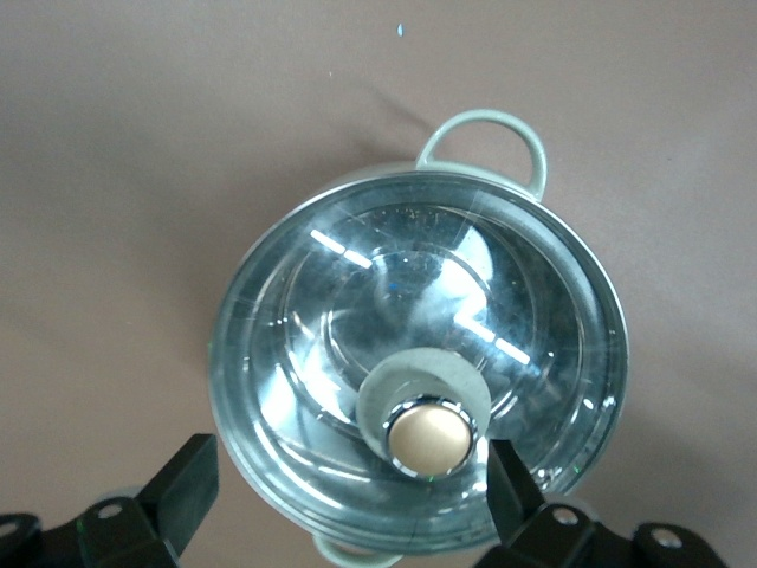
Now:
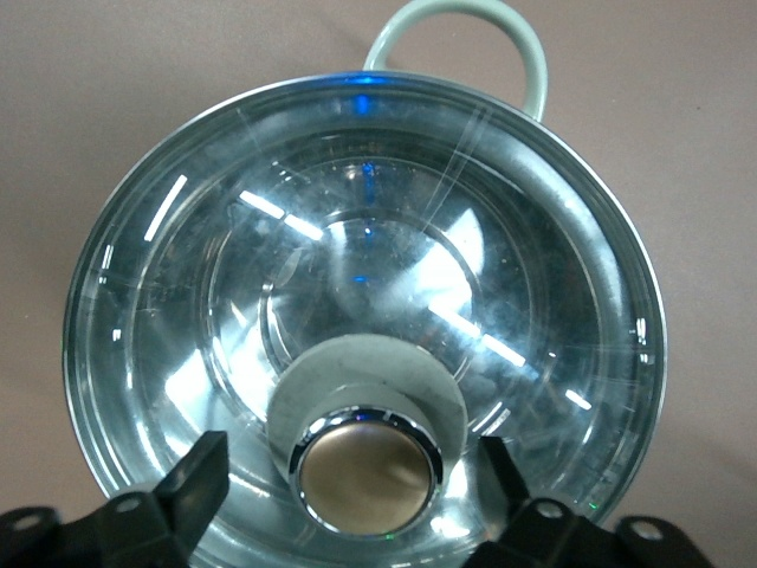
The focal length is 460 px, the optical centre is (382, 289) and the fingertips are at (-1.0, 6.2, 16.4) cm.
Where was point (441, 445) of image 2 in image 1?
[476, 419]
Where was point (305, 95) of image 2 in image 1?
[382, 183]
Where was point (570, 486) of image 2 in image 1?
[563, 453]
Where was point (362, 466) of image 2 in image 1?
[427, 432]
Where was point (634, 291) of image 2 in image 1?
[606, 313]
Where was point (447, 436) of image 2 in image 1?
[478, 413]
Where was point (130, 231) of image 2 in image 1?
[255, 272]
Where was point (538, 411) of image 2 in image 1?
[539, 398]
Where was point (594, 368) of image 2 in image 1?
[581, 364]
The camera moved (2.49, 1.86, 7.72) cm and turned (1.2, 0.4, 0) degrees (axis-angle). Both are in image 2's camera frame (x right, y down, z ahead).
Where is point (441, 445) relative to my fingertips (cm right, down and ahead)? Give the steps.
Same point in image 1: (476, 419)
Lens distortion: small
Corrected for the turn = (476, 419) rotated by (-1.2, -0.4, 0) degrees = (473, 429)
Disparity in x = 473 - 441 = 32 px
Pixels from centre = 473 - 382 = 91 px
Depth = (focal length * move right - pixels from centre * move ahead) / disparity = (460 * 2.49 - 91 * 7.72) / 32 = (1145.4 - 702.52) / 32 = 442.88 / 32 = 13.8 cm
Right of the camera = (x - centre x) * depth / focal length = (441 - 382) * 13.8 / 460 = 1.8 cm
Down from the camera = (y - centre y) * depth / focal length = (445 - 289) * 13.8 / 460 = 4.7 cm
From the fingertips = (right, down, depth) - fingertips = (1.8, 4.7, 13.8) - (-1.0, 6.2, 16.4) = (2.8, -1.5, -2.6) cm
If I closed now, would that point be between the fingertips? maybe
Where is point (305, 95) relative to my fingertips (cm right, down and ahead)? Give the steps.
Same point in image 1: (382, 183)
Lens distortion: small
Corrected for the turn = (382, 183) rotated by (-1.2, -0.4, 0) degrees = (379, 193)
Disparity in y = 193 - 95 = 98 px
Pixels from centre = 193 - 289 = -96 px
Depth = (focal length * move down - pixels from centre * move ahead) / disparity = (460 * 1.86 - (-96) * 7.72) / 98 = (855.6 - (-741.12)) / 98 = 1596.72 / 98 = 16.3 cm
Right of the camera = (x - centre x) * depth / focal length = (305 - 382) * 16.3 / 460 = -2.7 cm
Down from the camera = (y - centre y) * depth / focal length = (95 - 289) * 16.3 / 460 = -6.9 cm
From the fingertips = (right, down, depth) - fingertips = (-2.7, -6.9, 16.3) - (-1.0, 6.2, 16.4) = (-1.7, -13.1, -0.1) cm
If I closed now, would that point be between the fingertips? no
